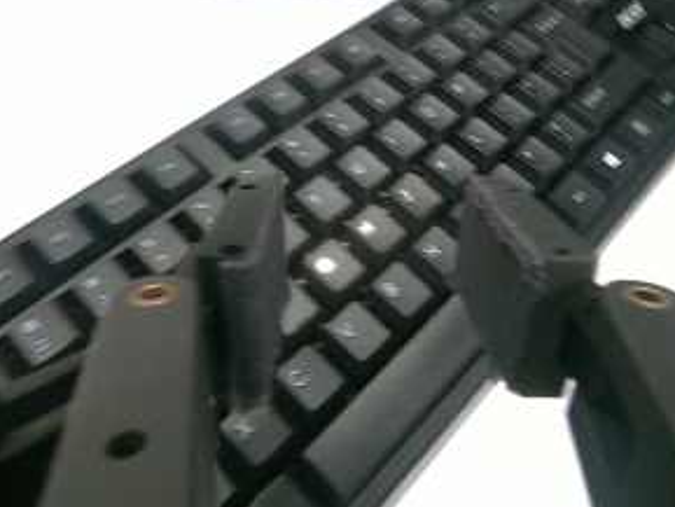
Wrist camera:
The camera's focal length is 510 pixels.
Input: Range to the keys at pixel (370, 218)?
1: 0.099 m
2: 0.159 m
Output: 2
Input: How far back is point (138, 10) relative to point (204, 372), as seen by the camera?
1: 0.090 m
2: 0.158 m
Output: 2
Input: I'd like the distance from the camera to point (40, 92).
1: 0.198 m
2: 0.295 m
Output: 1
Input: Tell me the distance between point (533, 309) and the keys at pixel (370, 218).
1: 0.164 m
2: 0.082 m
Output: 2
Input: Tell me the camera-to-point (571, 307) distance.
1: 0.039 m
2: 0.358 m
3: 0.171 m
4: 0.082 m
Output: 4
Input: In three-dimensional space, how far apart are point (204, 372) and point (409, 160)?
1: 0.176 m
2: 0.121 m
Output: 2
